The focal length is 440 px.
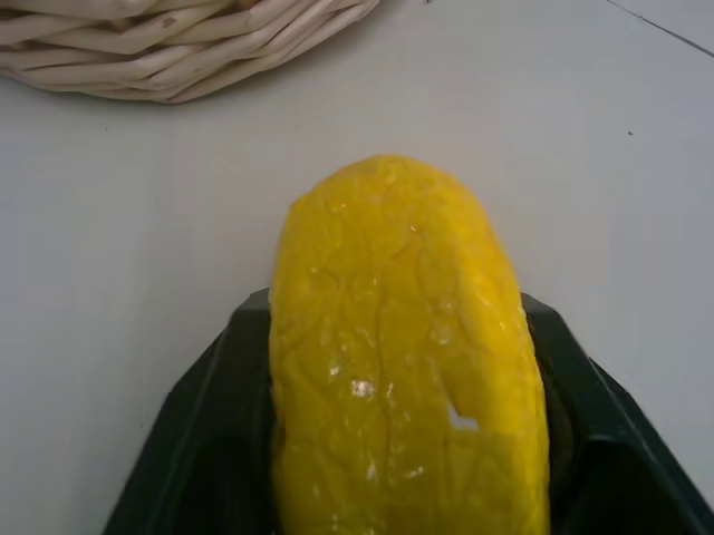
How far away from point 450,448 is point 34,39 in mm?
151

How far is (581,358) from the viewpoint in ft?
0.213

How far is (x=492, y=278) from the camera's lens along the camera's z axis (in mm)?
62

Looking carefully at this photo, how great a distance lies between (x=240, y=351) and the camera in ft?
0.205

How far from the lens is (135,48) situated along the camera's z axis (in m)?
0.121

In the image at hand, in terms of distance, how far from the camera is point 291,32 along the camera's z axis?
12.8 cm

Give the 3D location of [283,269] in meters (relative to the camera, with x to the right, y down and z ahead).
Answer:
(-0.010, 0.000, 0.066)

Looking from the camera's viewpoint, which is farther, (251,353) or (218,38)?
(218,38)

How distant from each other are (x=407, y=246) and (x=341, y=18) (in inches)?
4.25

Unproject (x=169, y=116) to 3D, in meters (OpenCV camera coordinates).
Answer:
(-0.064, -0.053, 0.154)

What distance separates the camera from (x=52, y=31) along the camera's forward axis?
118 mm

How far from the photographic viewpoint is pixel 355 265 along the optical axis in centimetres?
6.2

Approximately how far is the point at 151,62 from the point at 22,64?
0.143 feet

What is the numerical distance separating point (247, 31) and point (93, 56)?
0.045 m

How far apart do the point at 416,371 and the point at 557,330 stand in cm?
2.8

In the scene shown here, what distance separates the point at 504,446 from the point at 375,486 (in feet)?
0.054

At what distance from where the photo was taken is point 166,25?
0.116 meters

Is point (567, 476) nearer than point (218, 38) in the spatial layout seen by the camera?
Yes

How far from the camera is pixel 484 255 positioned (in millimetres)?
64

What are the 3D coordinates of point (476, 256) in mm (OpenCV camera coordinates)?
(18, -1, 62)

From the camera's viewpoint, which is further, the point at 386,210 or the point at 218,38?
the point at 218,38
